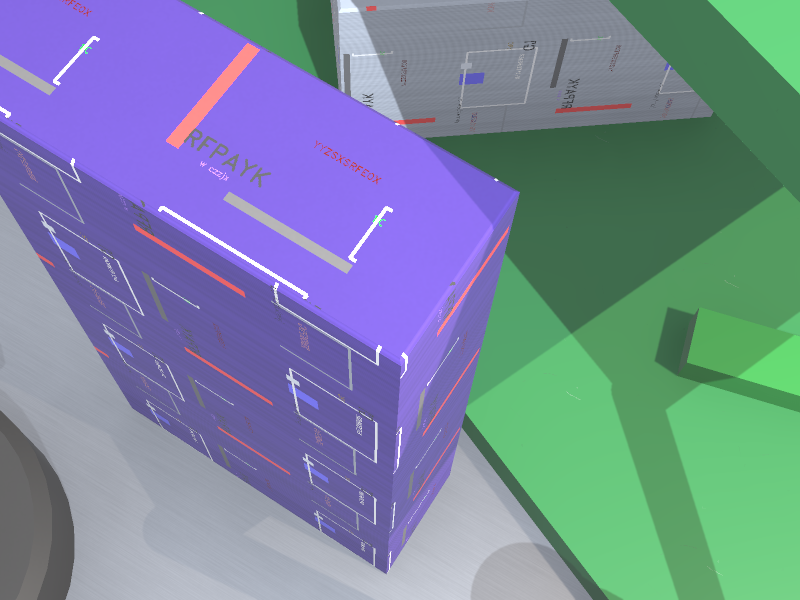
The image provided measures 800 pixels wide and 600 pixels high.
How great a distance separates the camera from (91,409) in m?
0.374

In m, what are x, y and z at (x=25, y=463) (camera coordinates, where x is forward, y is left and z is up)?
(0.332, 0.106, -0.046)

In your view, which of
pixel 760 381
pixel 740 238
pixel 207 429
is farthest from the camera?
pixel 740 238

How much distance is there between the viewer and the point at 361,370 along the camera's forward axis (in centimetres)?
19.6

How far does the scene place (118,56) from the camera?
7.95 inches

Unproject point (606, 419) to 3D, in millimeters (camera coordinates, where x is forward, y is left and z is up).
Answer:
(360, -63, -37)

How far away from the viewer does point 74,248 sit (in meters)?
0.242

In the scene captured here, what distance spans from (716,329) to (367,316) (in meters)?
0.203

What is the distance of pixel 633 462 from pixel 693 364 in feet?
0.114

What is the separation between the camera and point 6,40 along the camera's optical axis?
203 mm

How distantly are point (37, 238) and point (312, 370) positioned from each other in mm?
79

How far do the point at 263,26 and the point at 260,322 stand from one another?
0.231 m

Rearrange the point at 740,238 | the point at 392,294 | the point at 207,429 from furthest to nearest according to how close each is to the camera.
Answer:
the point at 740,238
the point at 207,429
the point at 392,294

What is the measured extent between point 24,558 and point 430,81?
184 mm

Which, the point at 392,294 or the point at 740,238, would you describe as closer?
the point at 392,294

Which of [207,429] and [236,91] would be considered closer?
[236,91]

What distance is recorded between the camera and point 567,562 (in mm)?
356

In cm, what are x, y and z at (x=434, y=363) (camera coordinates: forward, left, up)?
(21.2, -0.6, -1.1)

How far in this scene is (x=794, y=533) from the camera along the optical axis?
0.348 metres

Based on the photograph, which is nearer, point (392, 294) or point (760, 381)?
point (392, 294)

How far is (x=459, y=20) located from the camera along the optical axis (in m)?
0.337

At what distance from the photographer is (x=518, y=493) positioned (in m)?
0.360

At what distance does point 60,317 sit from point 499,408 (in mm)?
147
